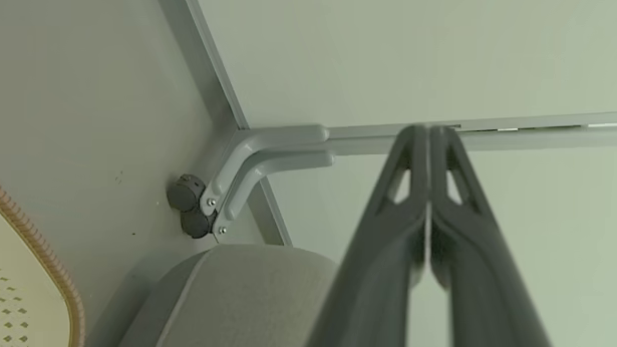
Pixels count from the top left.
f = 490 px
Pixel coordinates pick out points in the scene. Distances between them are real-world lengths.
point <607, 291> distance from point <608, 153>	456 mm.
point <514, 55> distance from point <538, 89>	85 mm.
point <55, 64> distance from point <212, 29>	265 mm.
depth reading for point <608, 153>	862 mm.
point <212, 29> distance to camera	867 mm.
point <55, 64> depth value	681 mm.
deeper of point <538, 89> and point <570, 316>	Point <570, 316>.
